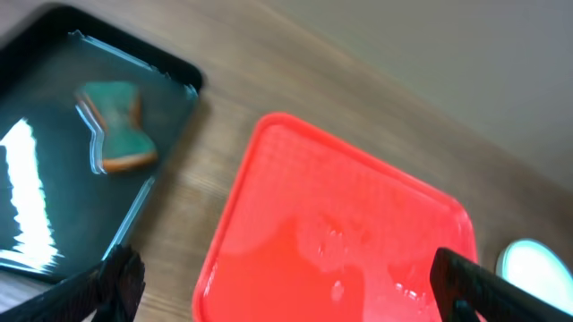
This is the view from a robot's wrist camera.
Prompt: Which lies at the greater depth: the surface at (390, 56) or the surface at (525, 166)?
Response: surface at (525, 166)

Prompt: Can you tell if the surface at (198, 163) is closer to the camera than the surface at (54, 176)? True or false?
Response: false

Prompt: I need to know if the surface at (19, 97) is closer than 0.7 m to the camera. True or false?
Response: true

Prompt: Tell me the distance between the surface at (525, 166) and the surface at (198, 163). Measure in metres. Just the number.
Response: 0.742

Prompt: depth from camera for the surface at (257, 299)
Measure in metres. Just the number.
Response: 0.310

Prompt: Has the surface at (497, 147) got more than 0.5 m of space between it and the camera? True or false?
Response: true

